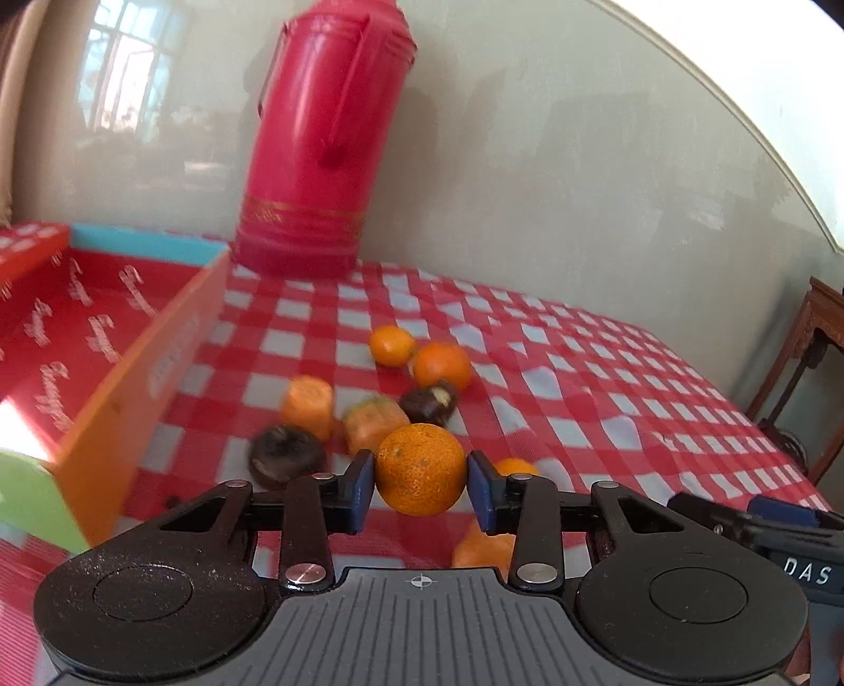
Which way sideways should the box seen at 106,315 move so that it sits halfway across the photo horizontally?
right
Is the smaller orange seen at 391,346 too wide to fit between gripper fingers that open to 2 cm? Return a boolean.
true
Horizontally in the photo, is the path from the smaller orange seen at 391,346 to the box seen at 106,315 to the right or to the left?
left
